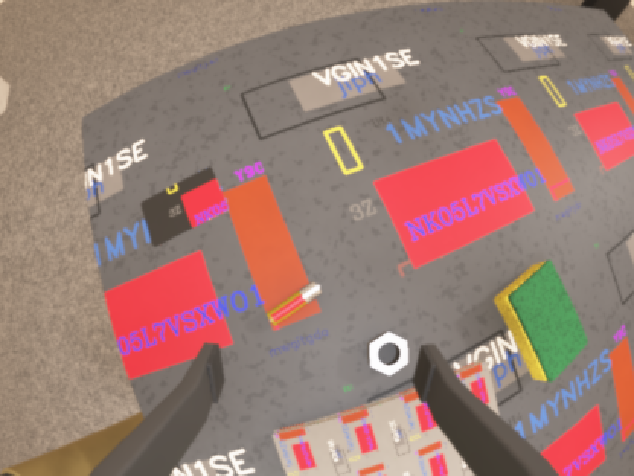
sideways and up-down TCP shift to the book (centimeters) = 5.7 right, 15.4 down
wrist image vertical delta from the tool axis to the card (centimeters) = 4.5 up
jaw alignment to pixel (422, 70) (centimeters) = 13.7 right, 20.3 up
the book depth from viewpoint (centimeters) = 24.1
lens-to-card distance (centimeters) = 31.0
